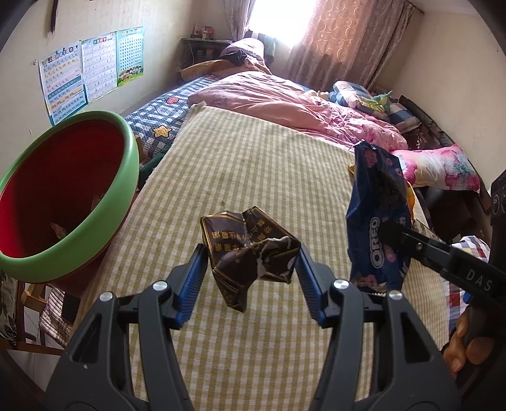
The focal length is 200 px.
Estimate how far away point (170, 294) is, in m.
0.072
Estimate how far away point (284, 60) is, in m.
2.143
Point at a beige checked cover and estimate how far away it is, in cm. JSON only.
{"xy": [261, 358], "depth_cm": 12.4}
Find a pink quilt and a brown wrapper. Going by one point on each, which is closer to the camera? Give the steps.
Pink quilt: pixel (273, 99), depth ≈ 92.1 cm
Brown wrapper: pixel (248, 246), depth ≈ 10.1 cm
Depths: 10.1 < 92.1
Answer: brown wrapper
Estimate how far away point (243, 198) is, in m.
0.229
